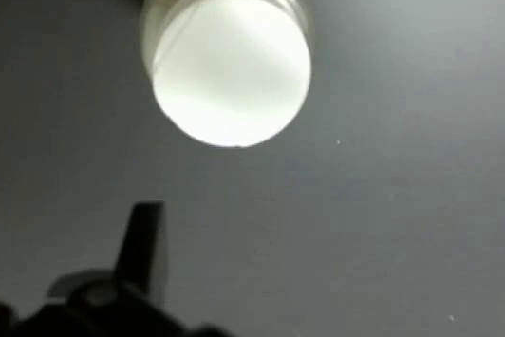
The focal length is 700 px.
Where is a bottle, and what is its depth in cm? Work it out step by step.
Pixel: (226, 49)
Opposite edges: (141, 32), (308, 32)
Span in pixels = 308 - 141 = 167 px
Physical span ≈ 4.5 cm
Depth = focal length * physical span / span in pixels = 700 * 4.5 / 167 = 18.9 cm
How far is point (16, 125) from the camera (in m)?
0.291
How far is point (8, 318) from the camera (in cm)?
10.8
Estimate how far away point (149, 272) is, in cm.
12.6
